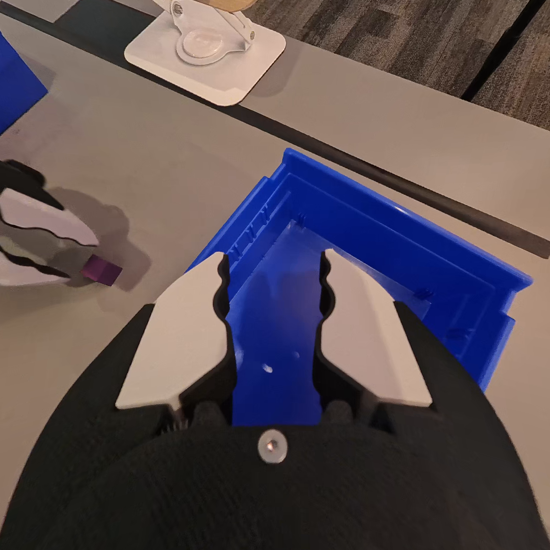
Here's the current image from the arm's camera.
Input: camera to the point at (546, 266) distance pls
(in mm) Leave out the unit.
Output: 284
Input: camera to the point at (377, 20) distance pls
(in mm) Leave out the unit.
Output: 1389
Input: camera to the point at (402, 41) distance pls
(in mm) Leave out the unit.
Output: 1335
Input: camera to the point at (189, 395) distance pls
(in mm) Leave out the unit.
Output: 66
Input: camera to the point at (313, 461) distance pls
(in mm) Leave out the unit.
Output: 49
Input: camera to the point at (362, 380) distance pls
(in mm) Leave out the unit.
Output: 67
